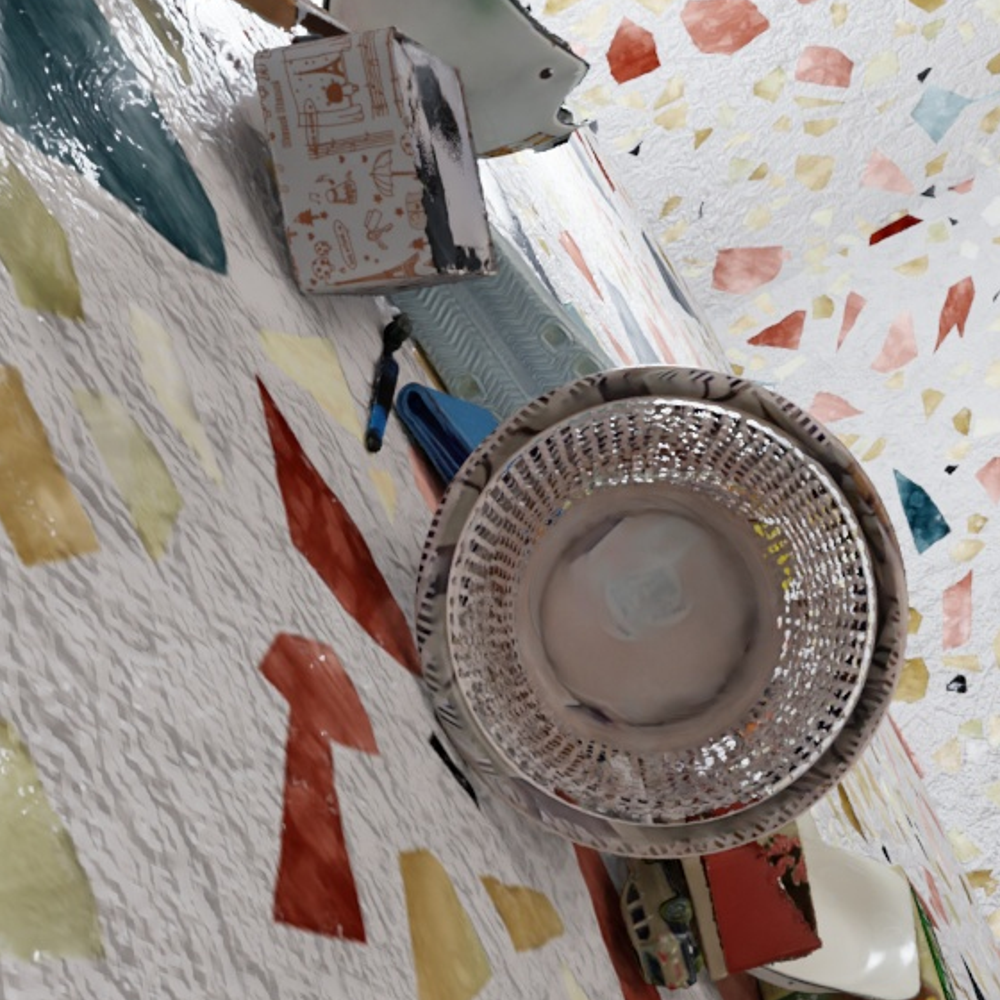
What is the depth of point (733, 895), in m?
0.881
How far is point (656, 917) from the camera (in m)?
0.832
